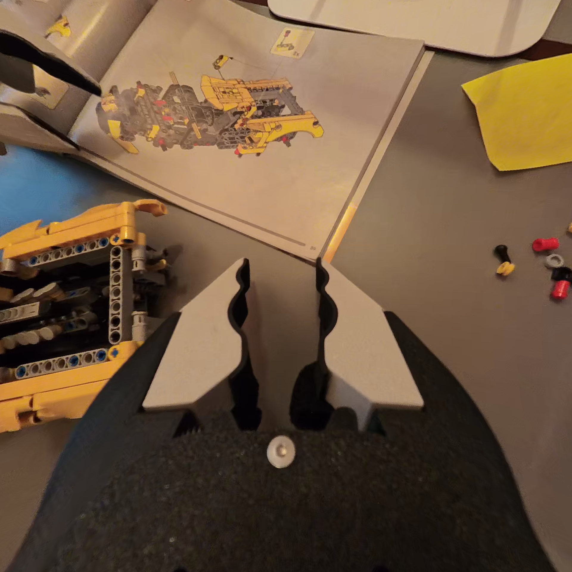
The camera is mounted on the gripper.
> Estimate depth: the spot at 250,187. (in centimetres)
It's about 18.2 cm away.
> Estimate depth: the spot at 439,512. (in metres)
0.042 m.
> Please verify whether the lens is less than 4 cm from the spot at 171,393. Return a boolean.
False
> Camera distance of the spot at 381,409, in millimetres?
Its depth is about 62 mm.
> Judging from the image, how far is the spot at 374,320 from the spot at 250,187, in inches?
Approximately 5.6 in.
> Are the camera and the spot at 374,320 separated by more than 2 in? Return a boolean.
True
